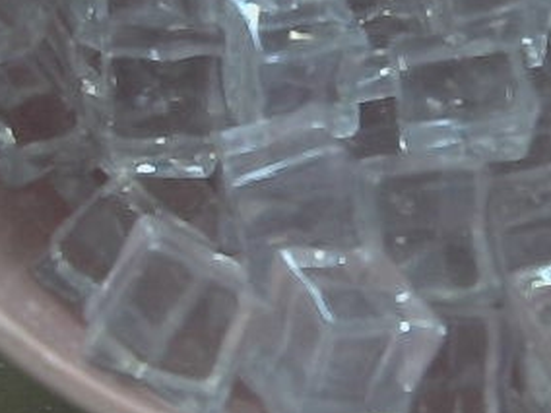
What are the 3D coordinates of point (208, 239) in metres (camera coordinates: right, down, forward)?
(-0.011, 0.005, 0.151)

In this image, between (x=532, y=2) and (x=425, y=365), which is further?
(x=532, y=2)

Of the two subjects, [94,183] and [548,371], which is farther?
[94,183]

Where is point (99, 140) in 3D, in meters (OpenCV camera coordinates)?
(-0.032, -0.012, 0.170)

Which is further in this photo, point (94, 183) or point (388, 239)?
point (94, 183)

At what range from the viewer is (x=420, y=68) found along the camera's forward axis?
0.534 ft

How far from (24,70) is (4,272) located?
1.66 inches

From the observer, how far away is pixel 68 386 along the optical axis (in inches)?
4.28

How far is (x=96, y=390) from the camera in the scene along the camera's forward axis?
10.9cm

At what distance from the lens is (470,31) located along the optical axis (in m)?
0.17

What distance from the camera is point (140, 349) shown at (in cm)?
14.2

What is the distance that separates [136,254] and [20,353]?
38 millimetres

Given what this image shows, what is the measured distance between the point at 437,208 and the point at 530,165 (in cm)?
2.4

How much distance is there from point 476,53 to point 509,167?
22 mm

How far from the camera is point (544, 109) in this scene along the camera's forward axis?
0.17m

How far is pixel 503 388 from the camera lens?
0.15 meters

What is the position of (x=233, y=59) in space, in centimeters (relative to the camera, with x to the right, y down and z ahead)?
(-0.8, -2.7, 16.5)

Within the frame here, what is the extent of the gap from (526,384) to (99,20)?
0.329 ft

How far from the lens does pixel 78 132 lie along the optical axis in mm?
171

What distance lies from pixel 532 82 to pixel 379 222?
4.2cm

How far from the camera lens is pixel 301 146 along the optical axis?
0.15 m
